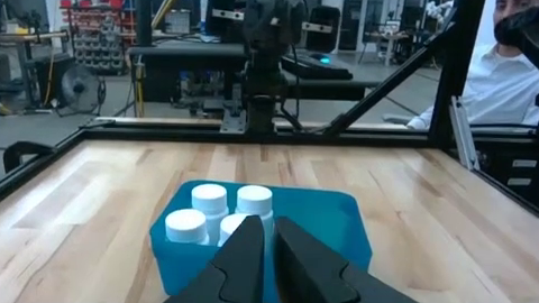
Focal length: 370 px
object width the bottle at (185, 231):
36 millimetres.
foreground pick, the bottle at (185, 231) vs the teal-blue basket:
The bottle.
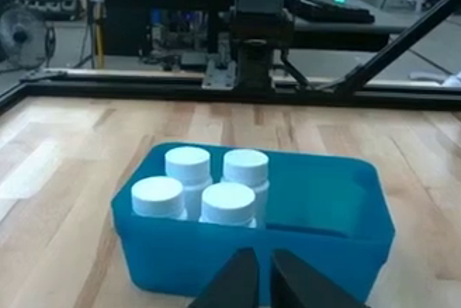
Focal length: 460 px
foreground pick, the teal-blue basket vs the bottle at (226, 206):
The bottle.
